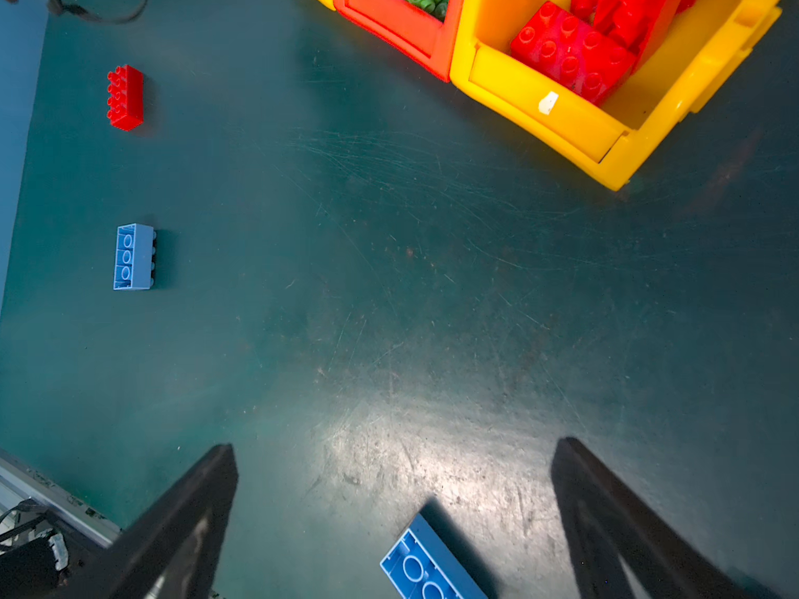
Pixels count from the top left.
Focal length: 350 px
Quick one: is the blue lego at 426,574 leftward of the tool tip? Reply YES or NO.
NO
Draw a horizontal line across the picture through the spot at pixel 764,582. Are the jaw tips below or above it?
above
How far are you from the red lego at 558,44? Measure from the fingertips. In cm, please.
about 22.7cm
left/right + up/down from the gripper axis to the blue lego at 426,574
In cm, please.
right: 3.1cm / down: 16.6cm
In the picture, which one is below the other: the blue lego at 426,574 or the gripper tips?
the blue lego at 426,574
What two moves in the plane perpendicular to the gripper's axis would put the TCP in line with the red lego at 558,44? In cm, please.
right: 10.7cm / up: 10.3cm
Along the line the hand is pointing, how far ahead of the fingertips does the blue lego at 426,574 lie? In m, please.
about 0.050m
